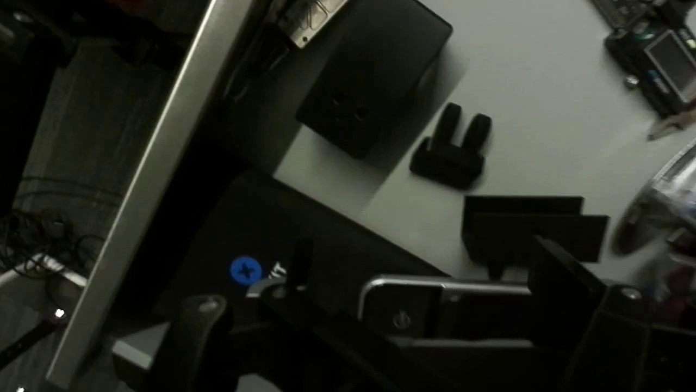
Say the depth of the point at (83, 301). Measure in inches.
About 9.5 in.
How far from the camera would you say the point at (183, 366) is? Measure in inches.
About 3.3 in.
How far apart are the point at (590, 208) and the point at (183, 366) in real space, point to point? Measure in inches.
About 10.6 in.
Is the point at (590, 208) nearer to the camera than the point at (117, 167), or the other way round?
The point at (590, 208).
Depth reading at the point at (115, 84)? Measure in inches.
About 44.0 in.
